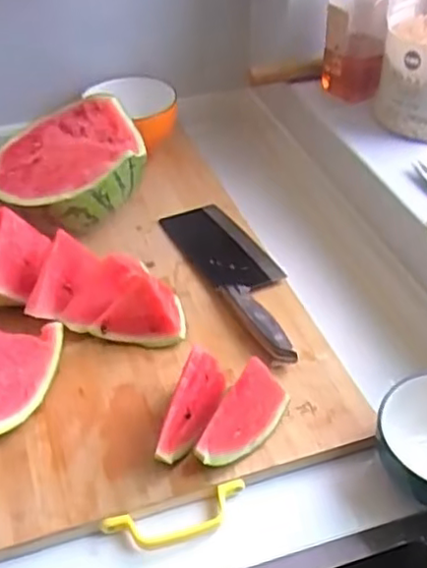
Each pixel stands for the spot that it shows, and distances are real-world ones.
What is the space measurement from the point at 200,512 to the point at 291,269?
0.69m

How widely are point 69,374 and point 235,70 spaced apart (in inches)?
25.50

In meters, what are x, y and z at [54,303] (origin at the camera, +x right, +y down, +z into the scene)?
(-0.162, 0.021, 0.662)

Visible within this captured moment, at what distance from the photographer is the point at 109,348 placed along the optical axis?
25.90 inches

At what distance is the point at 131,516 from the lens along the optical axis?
1.674 feet

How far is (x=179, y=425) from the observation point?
20.80 inches

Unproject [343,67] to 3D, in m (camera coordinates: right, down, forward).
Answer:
(0.167, -0.274, 0.861)

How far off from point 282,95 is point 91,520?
25.89 inches

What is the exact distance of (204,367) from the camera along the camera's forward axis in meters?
0.54

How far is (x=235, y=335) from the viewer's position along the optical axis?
0.67m

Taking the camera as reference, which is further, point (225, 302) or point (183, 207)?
point (183, 207)

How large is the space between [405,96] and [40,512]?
0.59 meters

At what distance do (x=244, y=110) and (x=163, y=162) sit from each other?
17.2 centimetres

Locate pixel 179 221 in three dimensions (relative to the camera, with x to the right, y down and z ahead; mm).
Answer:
(-43, -77, 833)

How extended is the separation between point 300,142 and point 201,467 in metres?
0.61

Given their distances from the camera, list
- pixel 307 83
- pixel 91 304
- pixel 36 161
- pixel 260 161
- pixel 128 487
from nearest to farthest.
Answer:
pixel 128 487
pixel 91 304
pixel 36 161
pixel 307 83
pixel 260 161

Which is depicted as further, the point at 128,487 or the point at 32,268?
the point at 32,268

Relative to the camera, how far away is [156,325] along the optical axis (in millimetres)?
637

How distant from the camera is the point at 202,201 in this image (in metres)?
0.84

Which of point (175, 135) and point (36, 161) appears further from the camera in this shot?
point (175, 135)

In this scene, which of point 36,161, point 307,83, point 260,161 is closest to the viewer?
point 36,161

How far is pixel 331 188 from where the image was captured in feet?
3.40

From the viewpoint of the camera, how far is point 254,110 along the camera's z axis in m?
1.01
